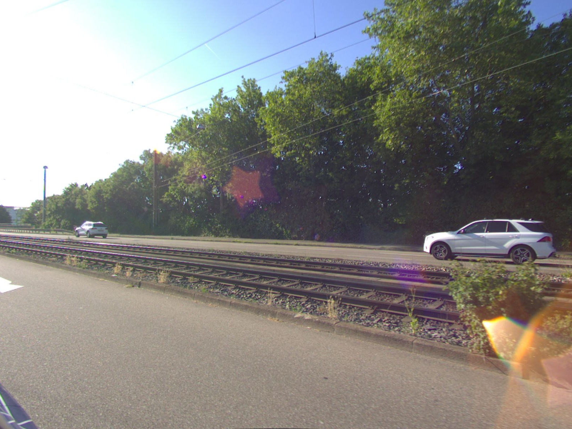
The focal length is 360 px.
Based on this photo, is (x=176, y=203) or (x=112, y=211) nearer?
(x=176, y=203)

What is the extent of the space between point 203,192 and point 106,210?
1918cm

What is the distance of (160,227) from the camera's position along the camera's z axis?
1807 inches

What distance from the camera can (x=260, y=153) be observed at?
34079 millimetres

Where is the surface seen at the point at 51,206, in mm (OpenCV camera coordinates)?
(-43809, -1384, 65655)

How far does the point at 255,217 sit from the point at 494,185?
68.8 feet

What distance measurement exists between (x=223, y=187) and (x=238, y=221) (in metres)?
6.40

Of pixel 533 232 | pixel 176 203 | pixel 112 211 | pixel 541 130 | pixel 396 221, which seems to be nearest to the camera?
pixel 533 232

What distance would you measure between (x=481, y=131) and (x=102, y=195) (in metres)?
51.7

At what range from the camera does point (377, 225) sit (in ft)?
90.6

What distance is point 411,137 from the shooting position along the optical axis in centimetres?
2570

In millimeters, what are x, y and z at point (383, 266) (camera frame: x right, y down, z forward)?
(3140, 1649, 11642)

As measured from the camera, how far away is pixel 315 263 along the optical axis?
1222 centimetres

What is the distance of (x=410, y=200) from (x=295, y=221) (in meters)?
11.6

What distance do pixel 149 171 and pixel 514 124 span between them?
1681 inches

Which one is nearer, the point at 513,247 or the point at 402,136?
the point at 513,247

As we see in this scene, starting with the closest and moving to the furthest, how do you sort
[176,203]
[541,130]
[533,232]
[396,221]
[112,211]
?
[533,232]
[541,130]
[396,221]
[176,203]
[112,211]

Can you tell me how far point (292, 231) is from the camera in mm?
32574

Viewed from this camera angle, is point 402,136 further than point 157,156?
No

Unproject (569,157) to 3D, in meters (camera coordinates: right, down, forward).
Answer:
(15.30, -3.01, 19.58)

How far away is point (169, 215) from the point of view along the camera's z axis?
4592cm

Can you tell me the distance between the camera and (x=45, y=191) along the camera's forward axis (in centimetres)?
6873

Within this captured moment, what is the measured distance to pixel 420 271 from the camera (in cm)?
995
